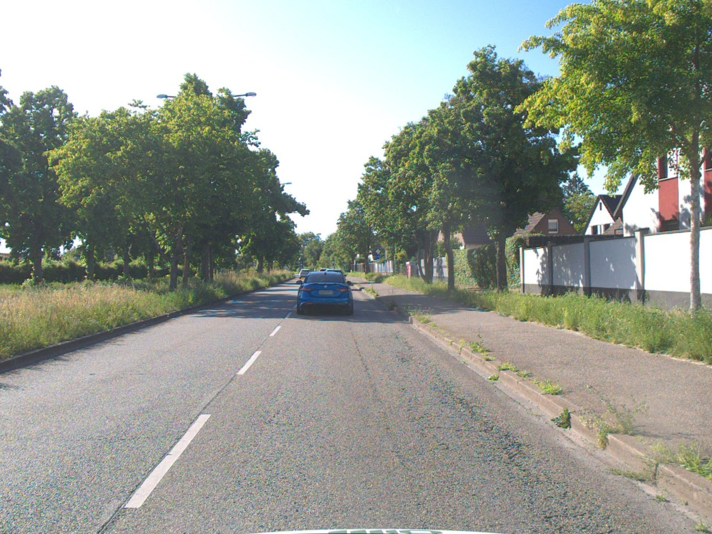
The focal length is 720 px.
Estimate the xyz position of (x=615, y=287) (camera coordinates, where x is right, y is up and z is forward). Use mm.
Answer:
(8150, -610, 22682)

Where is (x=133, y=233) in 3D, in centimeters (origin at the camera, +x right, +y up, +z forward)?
(-2183, 310, 7025)

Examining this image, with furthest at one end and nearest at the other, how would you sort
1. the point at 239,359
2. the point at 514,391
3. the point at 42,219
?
the point at 42,219 → the point at 239,359 → the point at 514,391

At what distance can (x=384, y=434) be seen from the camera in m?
6.90

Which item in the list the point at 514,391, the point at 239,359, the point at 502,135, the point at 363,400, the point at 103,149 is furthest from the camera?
the point at 103,149

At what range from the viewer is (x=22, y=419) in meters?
7.61

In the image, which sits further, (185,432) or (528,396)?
(528,396)

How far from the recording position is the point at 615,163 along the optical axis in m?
11.2

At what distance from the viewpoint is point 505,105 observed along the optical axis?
25968 millimetres

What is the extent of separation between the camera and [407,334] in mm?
17782

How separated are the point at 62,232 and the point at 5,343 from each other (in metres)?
44.5

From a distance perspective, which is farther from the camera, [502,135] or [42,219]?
[42,219]

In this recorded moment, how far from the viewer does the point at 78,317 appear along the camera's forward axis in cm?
1588

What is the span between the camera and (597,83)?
11407mm

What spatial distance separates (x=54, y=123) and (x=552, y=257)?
4182cm

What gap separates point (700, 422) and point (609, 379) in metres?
2.45

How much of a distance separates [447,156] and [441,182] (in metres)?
1.04

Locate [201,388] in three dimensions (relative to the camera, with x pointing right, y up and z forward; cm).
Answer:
(-204, -153, 947)

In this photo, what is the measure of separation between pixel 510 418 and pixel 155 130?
2837 centimetres

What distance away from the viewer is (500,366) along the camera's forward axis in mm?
10904

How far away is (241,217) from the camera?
114ft

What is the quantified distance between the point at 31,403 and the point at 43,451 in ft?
8.47

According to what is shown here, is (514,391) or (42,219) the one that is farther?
(42,219)
